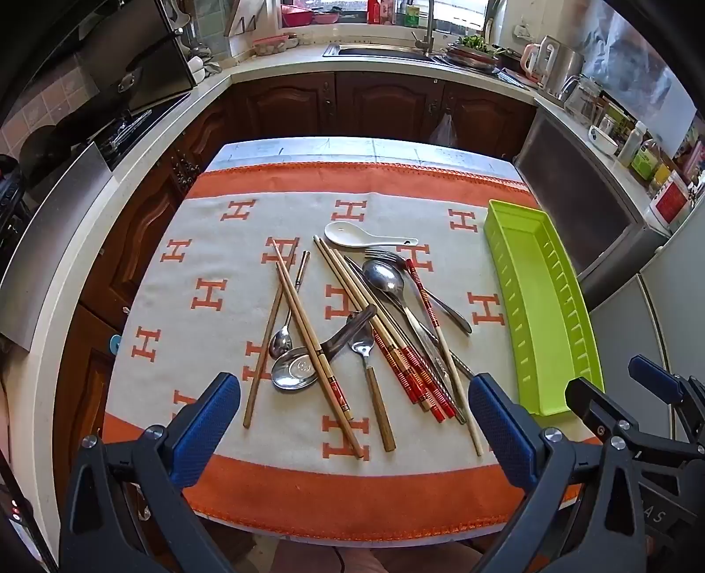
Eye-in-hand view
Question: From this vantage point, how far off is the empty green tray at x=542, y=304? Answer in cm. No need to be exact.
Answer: around 31 centimeters

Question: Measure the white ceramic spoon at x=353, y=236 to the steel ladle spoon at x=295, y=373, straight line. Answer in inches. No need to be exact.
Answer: around 7 inches

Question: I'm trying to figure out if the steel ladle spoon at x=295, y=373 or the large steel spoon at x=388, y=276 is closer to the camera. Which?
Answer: the steel ladle spoon

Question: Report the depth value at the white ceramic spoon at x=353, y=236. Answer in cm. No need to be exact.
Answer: around 35 centimeters

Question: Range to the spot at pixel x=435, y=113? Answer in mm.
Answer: around 759 millimeters

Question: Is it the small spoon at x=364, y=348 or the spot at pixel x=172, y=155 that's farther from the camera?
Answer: the spot at pixel x=172, y=155

